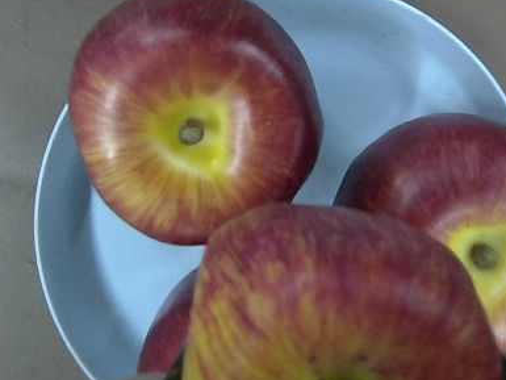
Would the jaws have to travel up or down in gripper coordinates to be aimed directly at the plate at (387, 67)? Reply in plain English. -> You'd move up.
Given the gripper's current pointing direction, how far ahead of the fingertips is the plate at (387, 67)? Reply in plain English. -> Still 3.1 in.
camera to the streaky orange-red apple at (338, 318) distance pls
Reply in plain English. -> 4.2 in.
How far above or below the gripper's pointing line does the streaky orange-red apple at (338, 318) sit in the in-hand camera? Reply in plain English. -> It's 1.1 in up.
